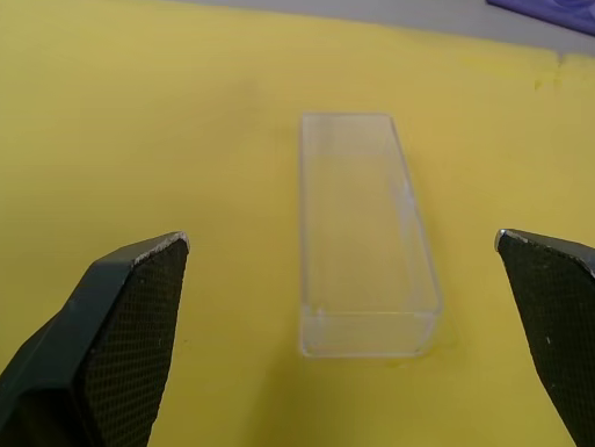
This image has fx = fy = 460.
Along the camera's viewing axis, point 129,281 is 71 millimetres out.
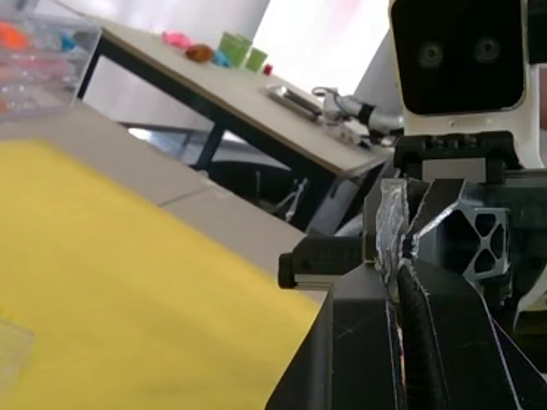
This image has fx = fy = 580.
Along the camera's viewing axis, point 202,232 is 634 millimetres out.
